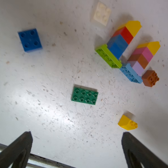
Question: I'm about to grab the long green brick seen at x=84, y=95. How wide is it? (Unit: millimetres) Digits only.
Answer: 33

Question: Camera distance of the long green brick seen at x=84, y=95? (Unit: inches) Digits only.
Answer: 8.7

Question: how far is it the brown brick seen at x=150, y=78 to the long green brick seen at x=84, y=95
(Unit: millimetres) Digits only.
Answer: 179

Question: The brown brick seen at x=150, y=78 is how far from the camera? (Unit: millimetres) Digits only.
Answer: 245

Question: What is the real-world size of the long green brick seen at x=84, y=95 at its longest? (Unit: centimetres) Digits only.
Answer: 6.3

